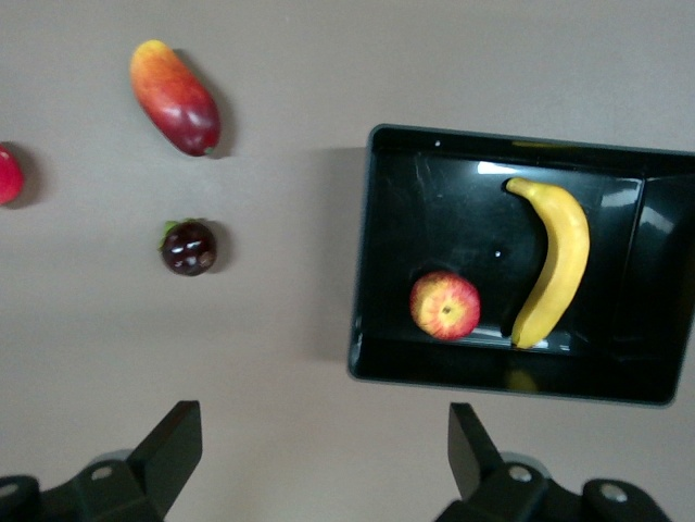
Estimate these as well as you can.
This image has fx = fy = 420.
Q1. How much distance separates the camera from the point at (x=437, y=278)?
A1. Approx. 44.0 cm

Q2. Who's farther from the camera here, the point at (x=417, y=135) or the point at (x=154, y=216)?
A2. The point at (x=154, y=216)

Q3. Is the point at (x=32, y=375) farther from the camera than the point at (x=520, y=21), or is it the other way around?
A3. The point at (x=32, y=375)

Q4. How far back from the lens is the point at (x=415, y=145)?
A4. Approx. 43.7 cm

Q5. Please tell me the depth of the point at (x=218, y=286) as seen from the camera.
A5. Approx. 50.2 cm

